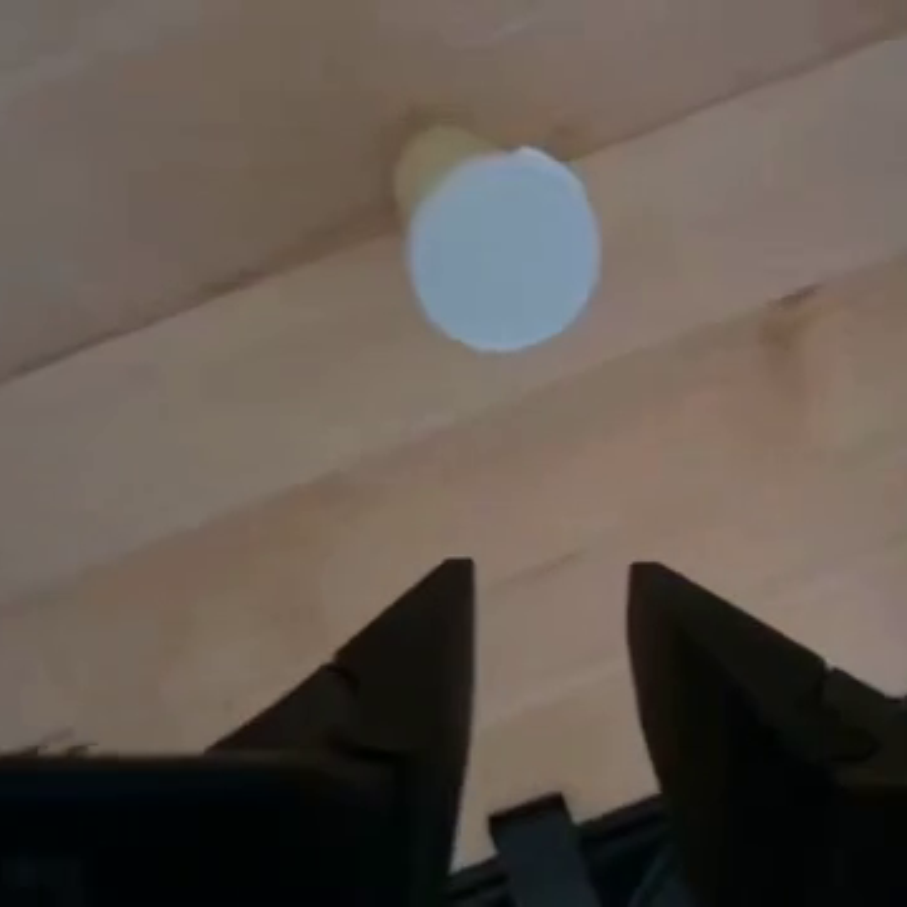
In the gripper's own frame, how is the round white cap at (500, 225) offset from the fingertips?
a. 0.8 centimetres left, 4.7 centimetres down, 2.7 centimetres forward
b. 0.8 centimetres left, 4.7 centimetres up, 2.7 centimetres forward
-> b
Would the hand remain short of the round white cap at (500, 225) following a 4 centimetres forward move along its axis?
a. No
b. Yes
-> a
